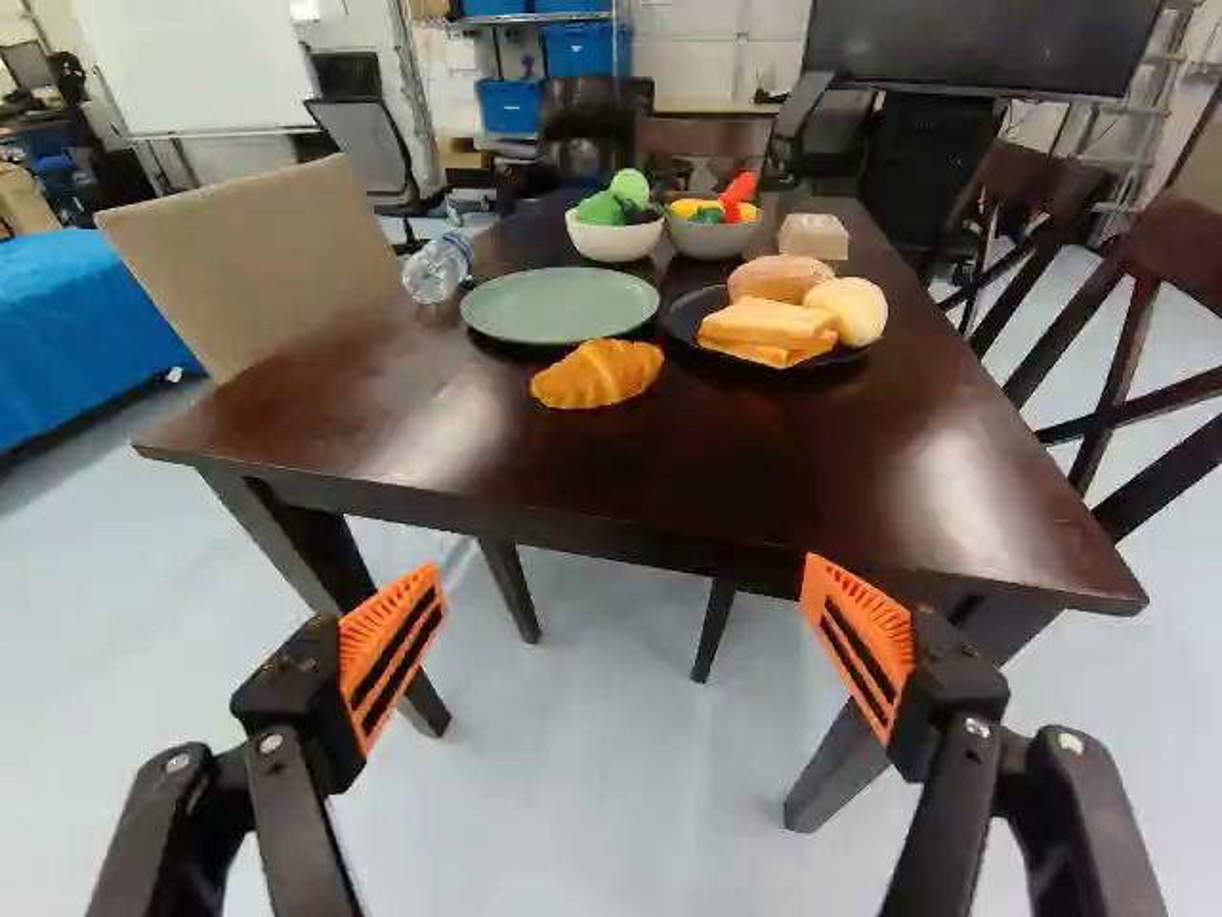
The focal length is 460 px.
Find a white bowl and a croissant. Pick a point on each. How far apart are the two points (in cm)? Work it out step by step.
White bowl: at (613, 245), depth ≈ 72.4 cm
Croissant: at (596, 373), depth ≈ 42.1 cm
Gap in the image plane ≈ 27.1 cm
Depth gap = 72.4 − 42.1 = 30.3 cm
Total distance = √(gap in the image plane² + depth gap²) = √(27.1² + 30.3²) = 40.7 cm
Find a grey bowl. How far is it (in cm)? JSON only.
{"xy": [715, 245], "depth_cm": 73.5}
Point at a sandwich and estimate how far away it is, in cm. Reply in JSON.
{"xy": [770, 331], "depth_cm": 45.0}
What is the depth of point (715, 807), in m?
0.782
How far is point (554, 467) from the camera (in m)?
0.369
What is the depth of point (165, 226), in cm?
62.5
